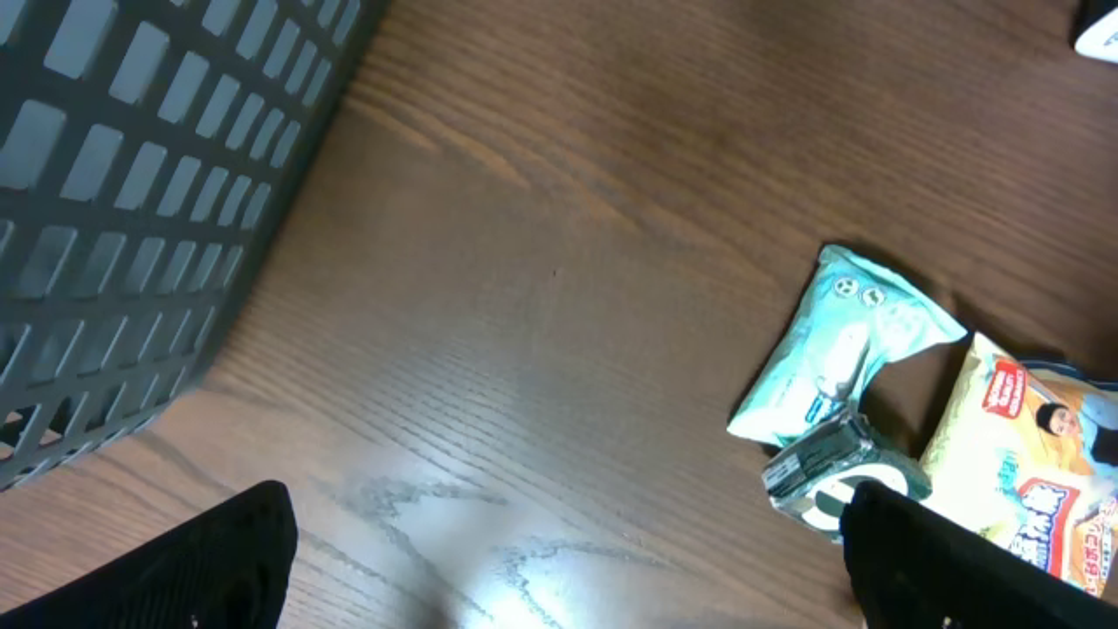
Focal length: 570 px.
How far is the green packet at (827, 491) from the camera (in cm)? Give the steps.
Actual size ≈ 6.7 cm
Edge pixels: (790, 516), (894, 447)
Size in the image = sqrt((894 - 790)^2 + (516 - 447)^2) = 125 px
Depth = focal length * actual size / size in the image = 570 * 6.7 / 125 = 30.6 cm
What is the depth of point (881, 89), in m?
0.337
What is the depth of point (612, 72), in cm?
34.3
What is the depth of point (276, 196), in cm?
32.6
